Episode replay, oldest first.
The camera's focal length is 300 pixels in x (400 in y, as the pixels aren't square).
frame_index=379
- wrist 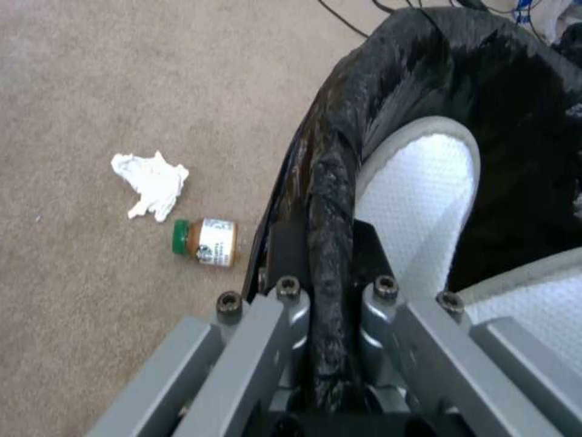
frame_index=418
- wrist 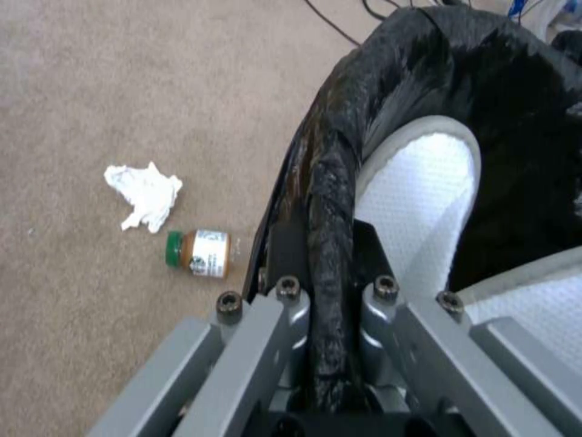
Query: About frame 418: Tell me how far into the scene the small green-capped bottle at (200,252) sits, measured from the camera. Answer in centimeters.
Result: 43.2 cm, roughly.
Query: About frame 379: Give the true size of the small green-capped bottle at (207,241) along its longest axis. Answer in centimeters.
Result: 9.1 cm end to end.
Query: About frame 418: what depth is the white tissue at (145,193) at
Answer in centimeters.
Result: It's about 47.7 cm away.
